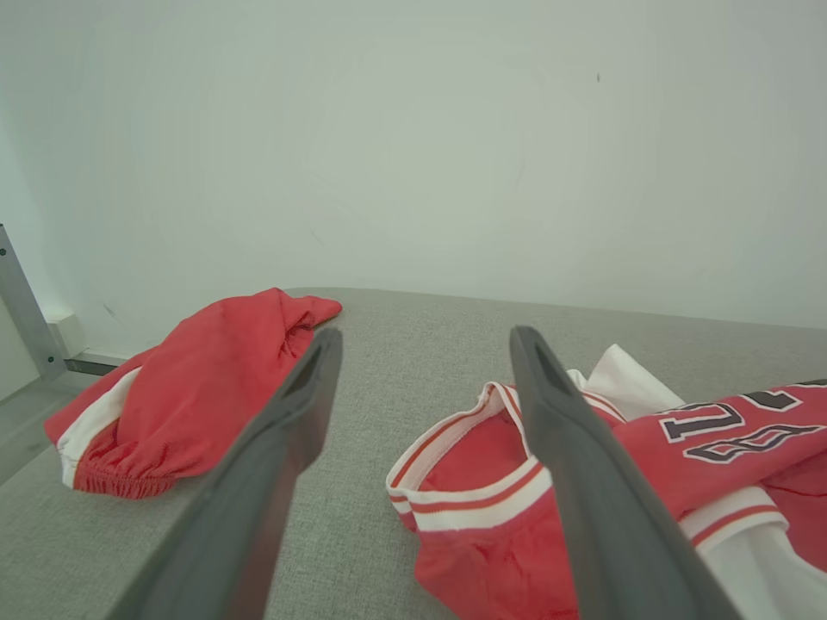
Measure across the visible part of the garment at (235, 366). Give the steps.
Physical size ~ 26.5 cm
Edges: (68, 485), (331, 299)
Size in pixels = sqrt((331 - 68)**2 + (485 - 299)**2) = 322 px
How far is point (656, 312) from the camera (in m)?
0.624
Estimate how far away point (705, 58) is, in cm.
49.4
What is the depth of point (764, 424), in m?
0.229
